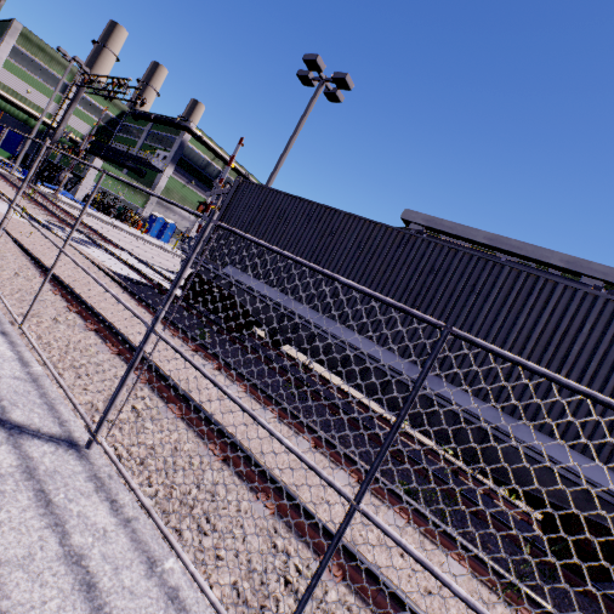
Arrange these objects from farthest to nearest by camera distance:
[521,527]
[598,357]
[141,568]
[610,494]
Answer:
1. [521,527]
2. [598,357]
3. [610,494]
4. [141,568]

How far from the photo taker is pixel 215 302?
10.3 meters

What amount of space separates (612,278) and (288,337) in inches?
782

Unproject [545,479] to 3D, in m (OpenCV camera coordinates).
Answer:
(3.50, 2.52, 6.21)

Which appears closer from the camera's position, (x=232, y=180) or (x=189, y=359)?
(x=189, y=359)

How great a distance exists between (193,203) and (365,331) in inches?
1928

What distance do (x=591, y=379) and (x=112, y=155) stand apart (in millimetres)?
56492

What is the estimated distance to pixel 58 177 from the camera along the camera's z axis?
26571mm

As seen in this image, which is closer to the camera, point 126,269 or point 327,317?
point 327,317

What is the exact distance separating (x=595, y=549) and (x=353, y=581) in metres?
4.58

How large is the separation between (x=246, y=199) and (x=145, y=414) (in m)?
7.88

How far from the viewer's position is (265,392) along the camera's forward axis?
637 cm

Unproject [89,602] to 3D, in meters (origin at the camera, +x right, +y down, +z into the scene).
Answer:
(-1.17, 1.57, 2.11)

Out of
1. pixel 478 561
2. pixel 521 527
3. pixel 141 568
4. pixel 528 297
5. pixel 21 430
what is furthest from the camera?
pixel 521 527

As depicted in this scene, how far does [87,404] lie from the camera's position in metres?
3.72

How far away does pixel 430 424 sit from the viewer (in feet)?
23.3

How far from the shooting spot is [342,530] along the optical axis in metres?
2.11

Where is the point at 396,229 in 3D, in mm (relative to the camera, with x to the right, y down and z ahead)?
(1874, -1669, 8333)

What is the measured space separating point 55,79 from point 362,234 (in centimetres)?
5770

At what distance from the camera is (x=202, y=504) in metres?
3.21

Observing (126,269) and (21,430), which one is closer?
(21,430)

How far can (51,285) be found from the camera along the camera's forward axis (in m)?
6.19

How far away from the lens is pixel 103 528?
260 centimetres
